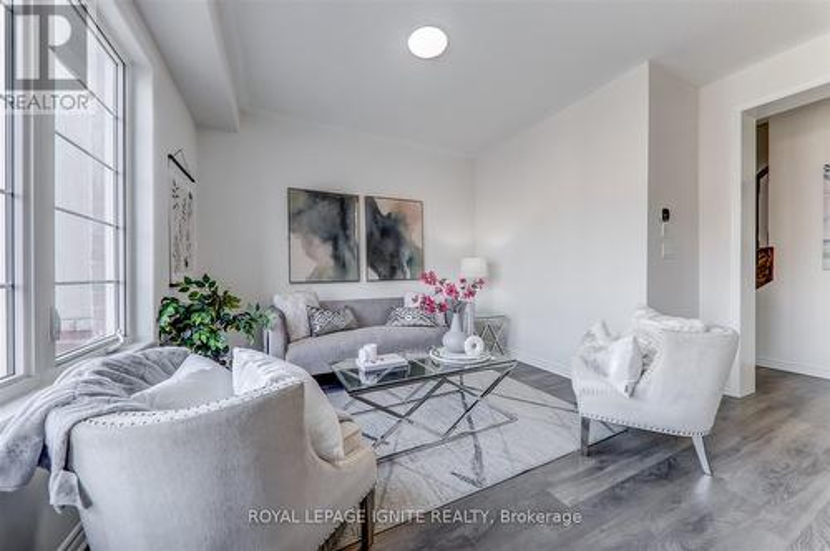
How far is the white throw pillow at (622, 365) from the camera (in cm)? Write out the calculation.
Opposite edges: (627, 334), (627, 396)
Physical span ≈ 34.4 cm
Apparent span = 396 − 334 = 62 px
Focal length ≈ 340 px
Distance = focal length × physical span ÷ apparent span = 340 × 34.4 ÷ 62 = 188.6 cm
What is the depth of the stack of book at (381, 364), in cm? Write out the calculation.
Opposite edges: (356, 366), (407, 360)
Physical span ≈ 33.1 cm
Apparent span = √((407 − 356)² + (366 − 360)²) = 51 px
Distance = focal length × physical span ÷ apparent span = 340 × 33.1 ÷ 51 = 220.7 cm
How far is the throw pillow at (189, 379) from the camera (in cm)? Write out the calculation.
Opposite edges: (132, 397), (231, 375)
Physical span ≈ 33.5 cm
Apparent span = √((231 − 132)² + (397 − 375)²) = 101 px
Distance = focal length × physical span ÷ apparent span = 340 × 33.5 ÷ 101 = 112.8 cm
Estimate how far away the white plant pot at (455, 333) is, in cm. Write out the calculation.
Opposite edges: (459, 313), (451, 353)
Physical span ≈ 29.2 cm
Apparent span = √((459 − 451)² + (353 − 313)²) = 41 px
Distance = focal length × physical span ÷ apparent span = 340 × 29.2 ÷ 41 = 242.1 cm
